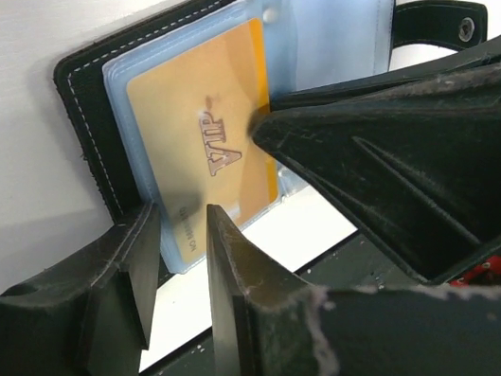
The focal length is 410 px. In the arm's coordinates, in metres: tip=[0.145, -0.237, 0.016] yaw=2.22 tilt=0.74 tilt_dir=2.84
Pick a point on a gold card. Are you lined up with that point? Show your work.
Gold card: pixel (198, 96)
Going straight down, the gripper lands at: (174, 204)
Offset right in the image ≈ 0.010 m
Offset up in the image ≈ 0.040 m
Image right, in the arm's axes = (cos(yaw), sin(yaw)) = (cos(2.22), sin(2.22)) = (-0.605, 0.797)
Image up, in the arm's axes = (-sin(yaw), cos(yaw)) = (-0.797, -0.605)
Move = offset right · image right + offset up · image up = 0.010 · (-0.605, 0.797) + 0.040 · (-0.797, -0.605) = (-0.038, -0.016) m
Goal = tip + move = (0.145, -0.237) + (-0.038, -0.016) = (0.107, -0.253) m
Distance to move = √((-0.038)² + (-0.016)²) = 0.041 m
Lined up (within 0.02 m)? 0.041 ≥ 0.02, so no
